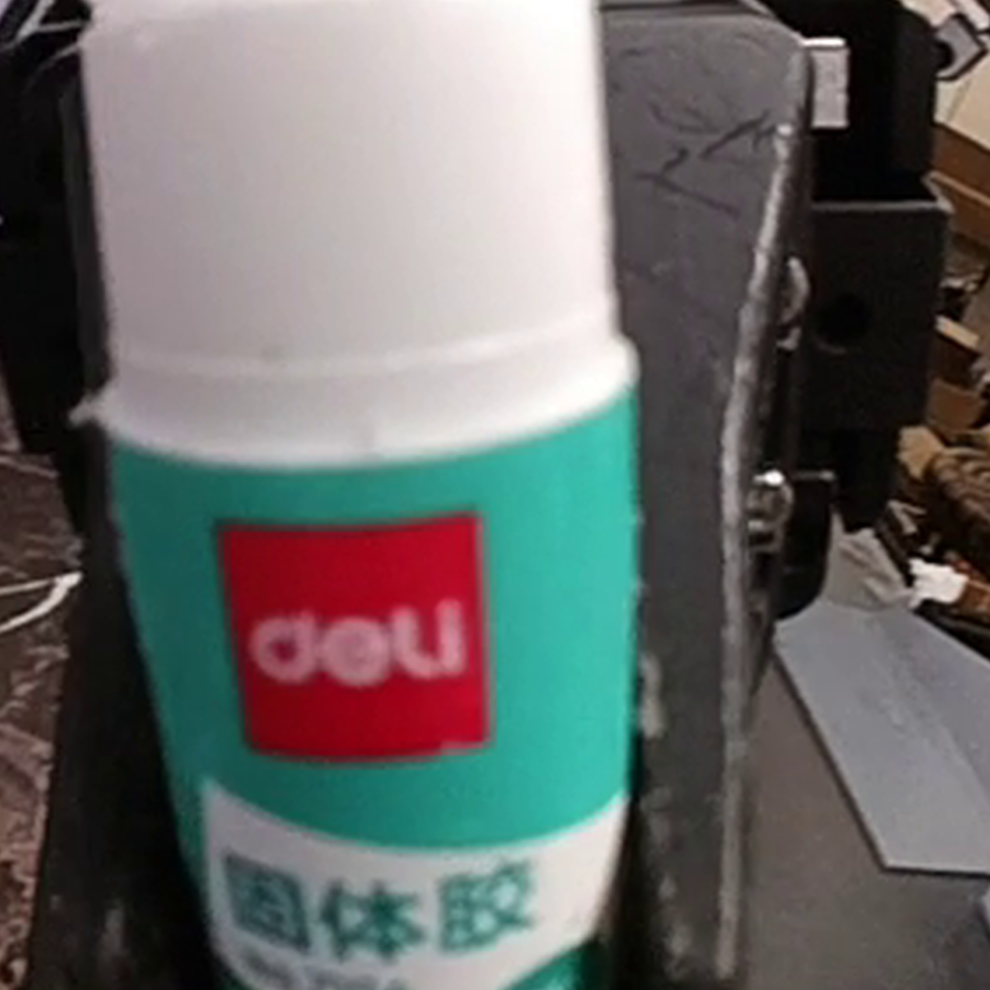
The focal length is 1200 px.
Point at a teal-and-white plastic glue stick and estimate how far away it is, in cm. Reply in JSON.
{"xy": [365, 411], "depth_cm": 4.6}
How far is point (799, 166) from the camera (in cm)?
8.6
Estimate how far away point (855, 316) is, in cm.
11.8
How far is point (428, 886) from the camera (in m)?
0.051
